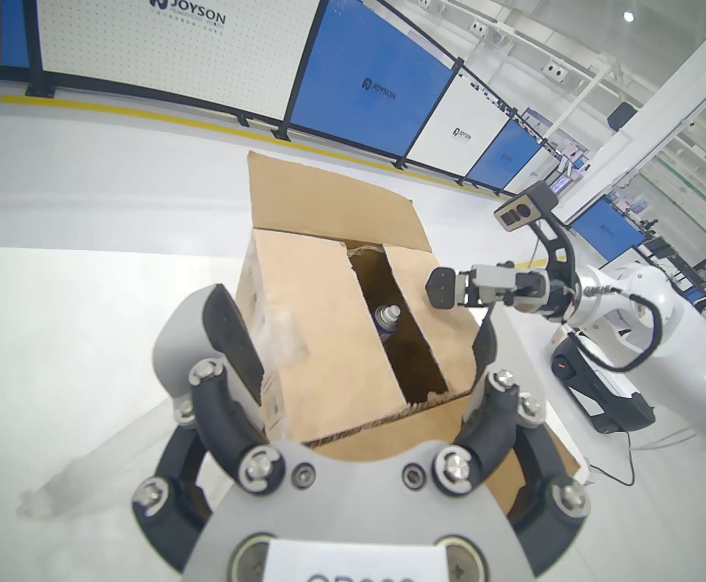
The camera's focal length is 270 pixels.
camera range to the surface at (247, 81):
176.7 cm
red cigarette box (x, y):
not visible
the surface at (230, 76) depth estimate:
169.4 cm
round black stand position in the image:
can't see any round black stand
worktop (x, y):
(81, 308)
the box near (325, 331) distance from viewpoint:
26.6 cm
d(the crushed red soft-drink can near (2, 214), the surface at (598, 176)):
crushed red soft-drink can not found
